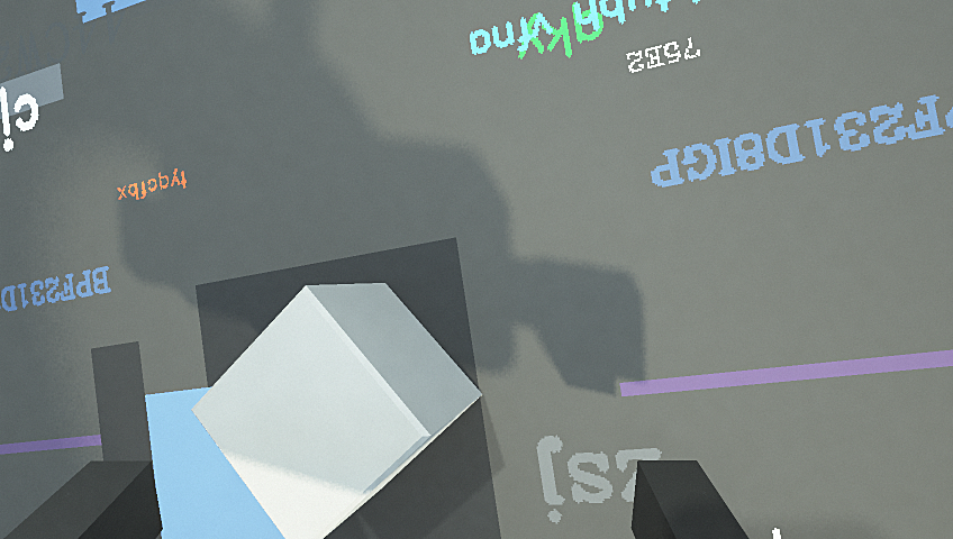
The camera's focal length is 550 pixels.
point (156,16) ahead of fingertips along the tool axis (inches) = 5
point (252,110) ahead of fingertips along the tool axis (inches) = 4
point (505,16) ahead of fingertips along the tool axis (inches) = 3
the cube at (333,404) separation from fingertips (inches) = 1
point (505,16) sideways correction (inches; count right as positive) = +1
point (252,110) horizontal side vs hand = left
